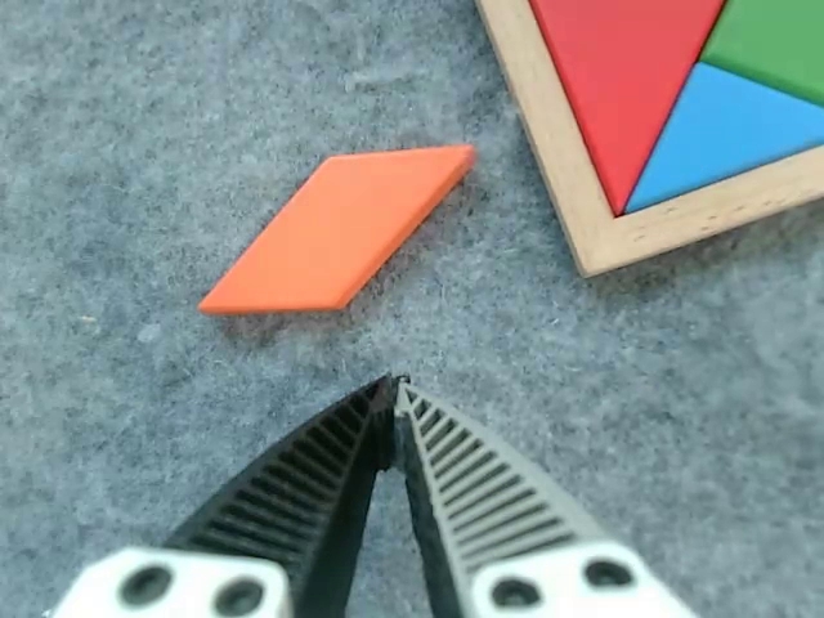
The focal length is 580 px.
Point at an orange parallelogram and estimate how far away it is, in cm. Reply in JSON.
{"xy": [337, 229], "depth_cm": 13.1}
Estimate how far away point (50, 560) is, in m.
0.148
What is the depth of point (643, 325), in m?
0.126
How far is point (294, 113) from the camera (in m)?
0.145
